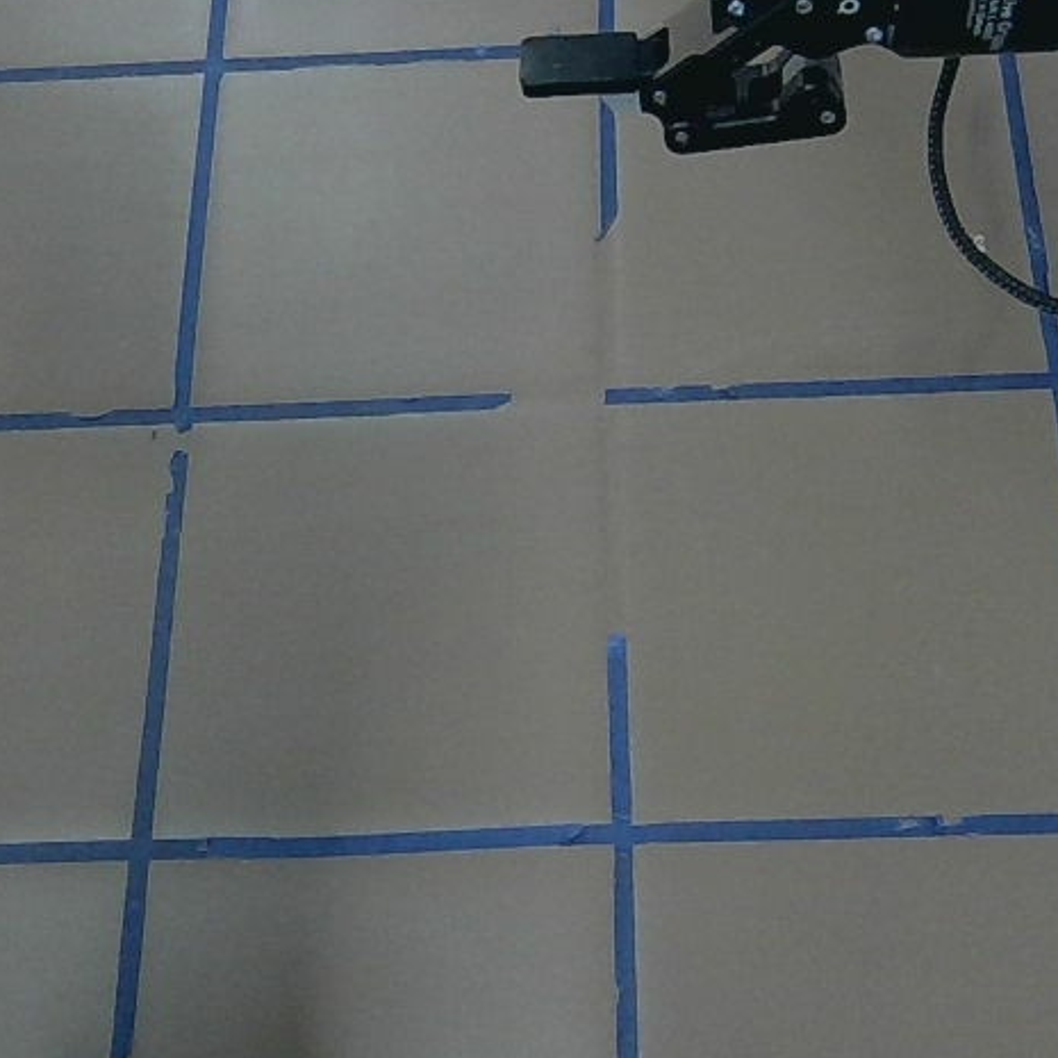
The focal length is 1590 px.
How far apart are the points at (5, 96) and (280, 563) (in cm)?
36.7
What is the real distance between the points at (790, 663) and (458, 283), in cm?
28.8
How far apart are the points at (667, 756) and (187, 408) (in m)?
0.334
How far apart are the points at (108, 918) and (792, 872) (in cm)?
33.7
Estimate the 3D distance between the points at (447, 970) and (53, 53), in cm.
61.1
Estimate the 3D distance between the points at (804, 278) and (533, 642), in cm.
26.1
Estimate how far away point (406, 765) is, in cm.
80.5
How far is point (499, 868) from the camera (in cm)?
77.9
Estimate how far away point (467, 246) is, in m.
0.931
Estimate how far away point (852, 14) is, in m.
0.482
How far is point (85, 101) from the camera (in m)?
0.990
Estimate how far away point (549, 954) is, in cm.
76.6
